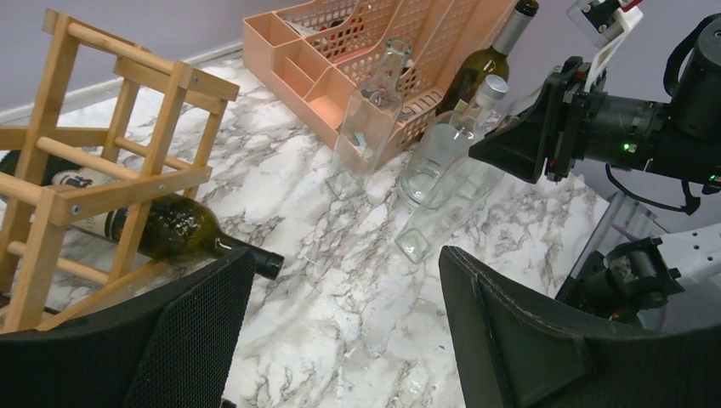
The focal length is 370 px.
Query: If the wine bottle near <184, 238> slid sideways at a constant speed, which way, right or left, would get it out of the photo sooner?
Result: left
Query: Sharing only one half of the picture, right or left, which half would mostly leave out the wine rack near <31, 240>?
Result: right
